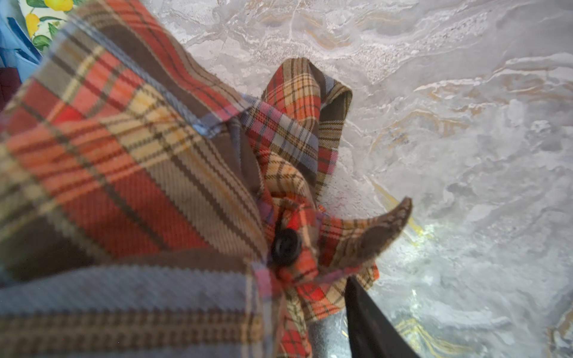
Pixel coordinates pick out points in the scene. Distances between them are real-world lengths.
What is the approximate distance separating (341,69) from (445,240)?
0.148 metres

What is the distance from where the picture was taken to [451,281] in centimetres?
13.6

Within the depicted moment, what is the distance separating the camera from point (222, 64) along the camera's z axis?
0.216 m

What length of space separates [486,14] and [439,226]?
15.0cm

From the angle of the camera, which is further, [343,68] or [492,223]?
[343,68]

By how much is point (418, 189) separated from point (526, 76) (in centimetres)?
9.9

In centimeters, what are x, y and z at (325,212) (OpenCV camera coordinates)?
(3.1, 2.9, 16.6)

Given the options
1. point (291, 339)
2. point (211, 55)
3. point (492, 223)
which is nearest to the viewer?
point (291, 339)

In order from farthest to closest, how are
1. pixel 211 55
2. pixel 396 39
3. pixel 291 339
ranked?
pixel 211 55 → pixel 396 39 → pixel 291 339

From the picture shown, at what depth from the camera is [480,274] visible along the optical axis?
0.132 metres

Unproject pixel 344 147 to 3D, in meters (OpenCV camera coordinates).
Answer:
(0.047, -0.021, 0.167)

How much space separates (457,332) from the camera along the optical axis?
132 millimetres

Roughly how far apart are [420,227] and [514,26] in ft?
0.487

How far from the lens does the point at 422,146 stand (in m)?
0.151

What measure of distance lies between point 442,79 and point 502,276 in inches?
5.19

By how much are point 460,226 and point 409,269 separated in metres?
0.044

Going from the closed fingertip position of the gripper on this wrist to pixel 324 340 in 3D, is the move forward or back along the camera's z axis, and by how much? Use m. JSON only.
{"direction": "forward", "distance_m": 0.061}

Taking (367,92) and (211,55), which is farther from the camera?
(211,55)

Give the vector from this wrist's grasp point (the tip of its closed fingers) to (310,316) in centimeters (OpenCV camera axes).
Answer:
(1.5, 3.2, 3.1)

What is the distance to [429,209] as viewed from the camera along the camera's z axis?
14.4 centimetres

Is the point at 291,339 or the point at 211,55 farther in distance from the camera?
the point at 211,55

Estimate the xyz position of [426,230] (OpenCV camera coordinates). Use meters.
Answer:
(0.099, 0.038, 0.144)

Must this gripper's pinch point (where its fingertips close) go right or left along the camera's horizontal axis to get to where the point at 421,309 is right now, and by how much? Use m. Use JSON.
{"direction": "right", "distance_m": 0.094}

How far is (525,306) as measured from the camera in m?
0.124

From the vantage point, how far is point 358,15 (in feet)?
0.581

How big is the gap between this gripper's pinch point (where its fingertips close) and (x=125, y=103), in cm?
9.0

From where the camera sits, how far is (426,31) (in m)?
0.159
